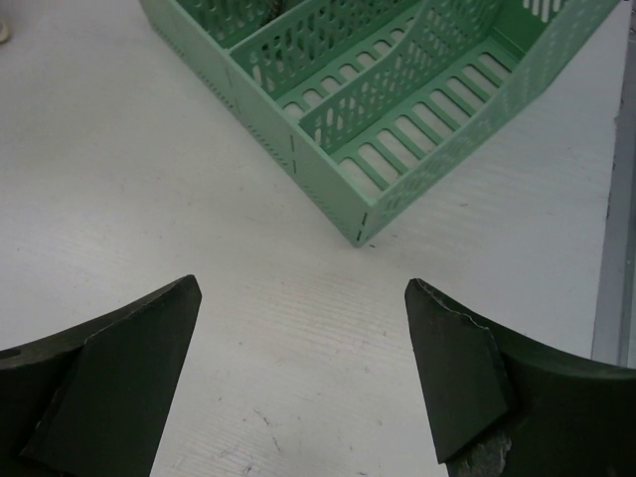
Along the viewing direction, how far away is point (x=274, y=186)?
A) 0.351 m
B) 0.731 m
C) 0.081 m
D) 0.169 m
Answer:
A
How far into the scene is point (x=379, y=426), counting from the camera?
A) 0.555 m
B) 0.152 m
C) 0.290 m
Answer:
C
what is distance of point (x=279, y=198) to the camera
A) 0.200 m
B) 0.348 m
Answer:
B
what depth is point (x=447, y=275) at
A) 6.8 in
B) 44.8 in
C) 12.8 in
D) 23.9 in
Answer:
C
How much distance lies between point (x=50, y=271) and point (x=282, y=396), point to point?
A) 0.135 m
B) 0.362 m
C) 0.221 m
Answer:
C
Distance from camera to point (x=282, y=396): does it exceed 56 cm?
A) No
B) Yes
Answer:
A
